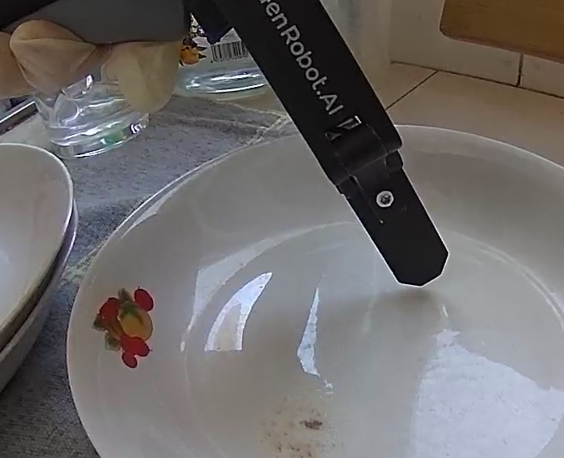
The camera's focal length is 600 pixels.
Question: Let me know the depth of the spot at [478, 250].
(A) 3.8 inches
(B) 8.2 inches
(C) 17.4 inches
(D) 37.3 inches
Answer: B

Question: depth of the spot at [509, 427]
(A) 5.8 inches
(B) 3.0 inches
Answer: A

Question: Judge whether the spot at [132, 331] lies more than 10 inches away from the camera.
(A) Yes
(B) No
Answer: B

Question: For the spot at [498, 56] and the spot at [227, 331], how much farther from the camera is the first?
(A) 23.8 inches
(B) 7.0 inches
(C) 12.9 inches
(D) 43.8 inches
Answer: B

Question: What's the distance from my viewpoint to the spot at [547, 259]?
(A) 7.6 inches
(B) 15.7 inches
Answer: A

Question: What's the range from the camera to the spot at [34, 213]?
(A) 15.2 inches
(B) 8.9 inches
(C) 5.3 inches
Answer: B

